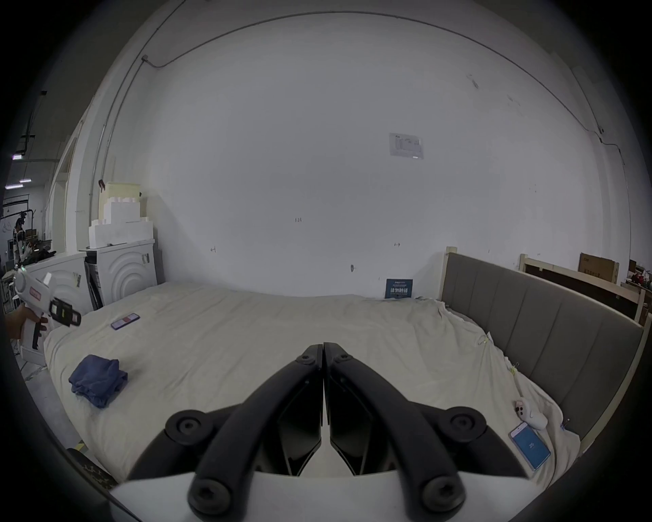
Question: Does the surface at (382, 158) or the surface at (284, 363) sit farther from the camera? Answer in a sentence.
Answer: Of the surface at (382, 158) and the surface at (284, 363), the one farther from the camera is the surface at (382, 158).

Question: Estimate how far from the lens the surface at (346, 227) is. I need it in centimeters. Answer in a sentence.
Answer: The depth of the surface at (346, 227) is 114.6 centimetres.

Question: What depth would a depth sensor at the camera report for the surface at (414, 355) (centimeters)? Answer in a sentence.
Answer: In camera coordinates, the surface at (414, 355) has a depth of 56.0 centimetres.

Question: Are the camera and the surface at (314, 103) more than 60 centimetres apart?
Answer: Yes.

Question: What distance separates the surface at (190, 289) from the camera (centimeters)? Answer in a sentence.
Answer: The camera's distance to the surface at (190, 289) comes out to 111.3 centimetres.

